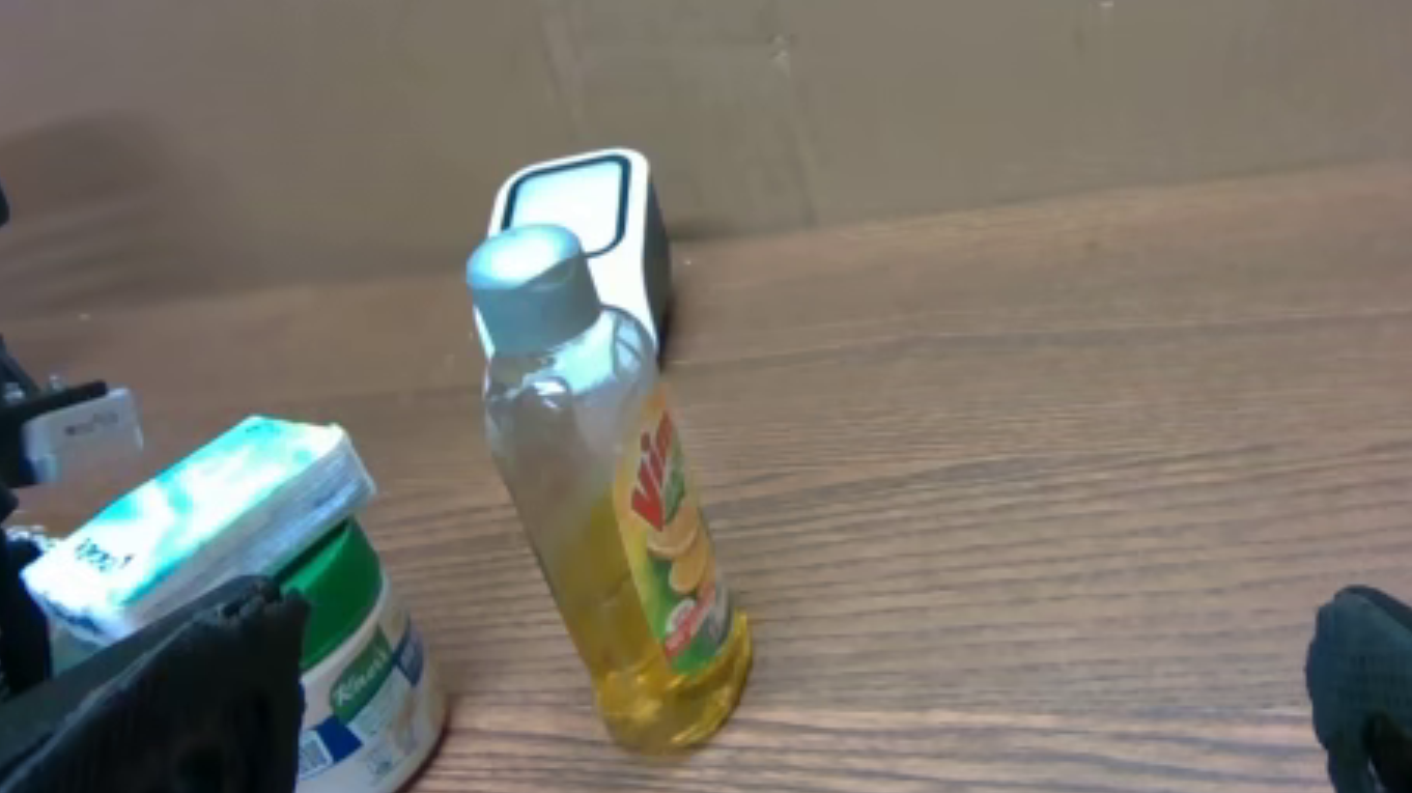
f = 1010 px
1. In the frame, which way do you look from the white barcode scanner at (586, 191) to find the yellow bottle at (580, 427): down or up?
Down.
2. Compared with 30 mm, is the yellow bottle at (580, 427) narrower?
No.
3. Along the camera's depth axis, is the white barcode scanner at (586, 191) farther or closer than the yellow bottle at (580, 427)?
Farther.
